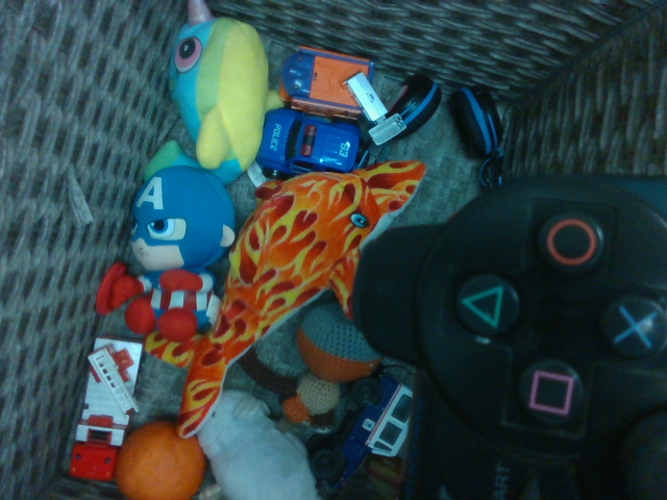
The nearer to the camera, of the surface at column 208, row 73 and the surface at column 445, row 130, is the surface at column 208, row 73.
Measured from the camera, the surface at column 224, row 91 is 340 mm away.
